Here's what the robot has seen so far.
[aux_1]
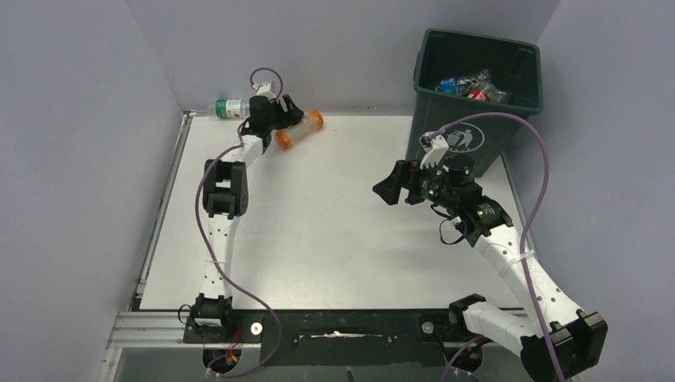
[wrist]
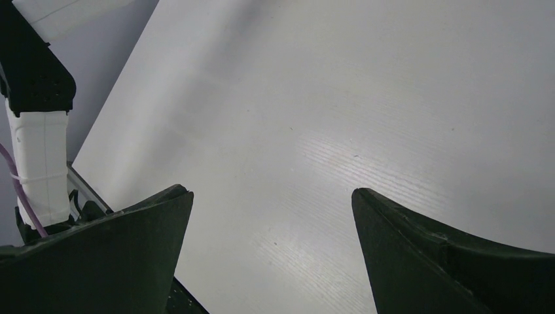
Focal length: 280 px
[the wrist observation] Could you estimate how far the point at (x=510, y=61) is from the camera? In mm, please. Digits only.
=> 322
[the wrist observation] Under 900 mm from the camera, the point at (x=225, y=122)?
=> Yes
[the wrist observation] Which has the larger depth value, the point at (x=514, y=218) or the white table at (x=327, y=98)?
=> white table at (x=327, y=98)
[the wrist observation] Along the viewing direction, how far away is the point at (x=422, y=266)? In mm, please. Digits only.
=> 79
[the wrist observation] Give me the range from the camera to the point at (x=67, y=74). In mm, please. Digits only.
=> 348
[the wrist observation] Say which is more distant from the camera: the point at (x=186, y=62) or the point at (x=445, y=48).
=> point at (x=186, y=62)
